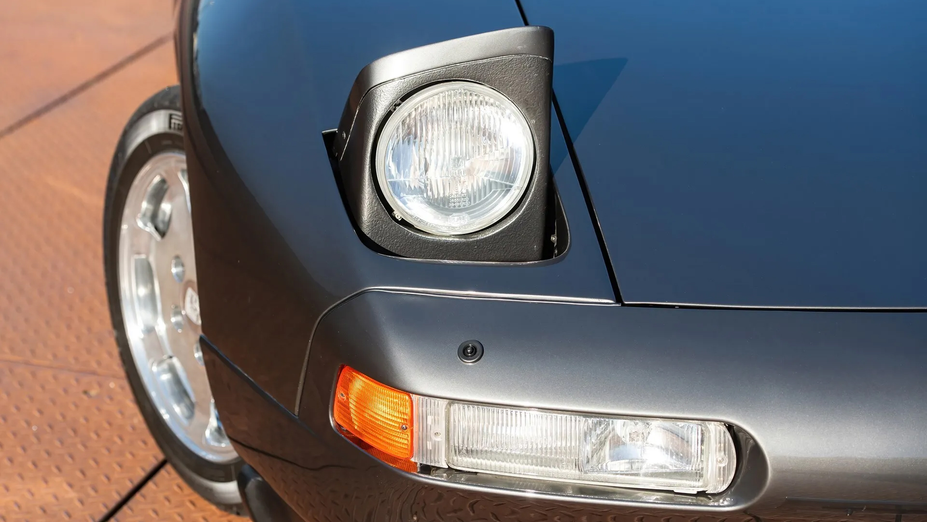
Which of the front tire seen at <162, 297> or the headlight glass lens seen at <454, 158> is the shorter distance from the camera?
the headlight glass lens
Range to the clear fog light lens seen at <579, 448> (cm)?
Maybe 137.9 cm.
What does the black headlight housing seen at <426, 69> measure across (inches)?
Looks like 9.3 in.
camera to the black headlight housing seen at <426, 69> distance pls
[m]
It's 1.429 m away.
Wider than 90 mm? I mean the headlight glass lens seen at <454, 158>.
Yes
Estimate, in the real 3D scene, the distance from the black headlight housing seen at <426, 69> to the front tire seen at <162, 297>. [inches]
Roughly 33.8 in in a straight line.
